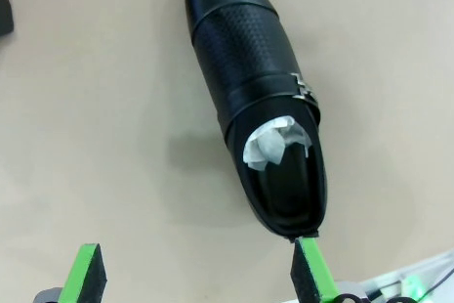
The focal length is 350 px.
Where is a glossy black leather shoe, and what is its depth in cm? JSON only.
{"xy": [268, 110], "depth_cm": 25.8}
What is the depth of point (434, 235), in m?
0.35
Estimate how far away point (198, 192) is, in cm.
37.1
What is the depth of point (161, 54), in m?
0.35
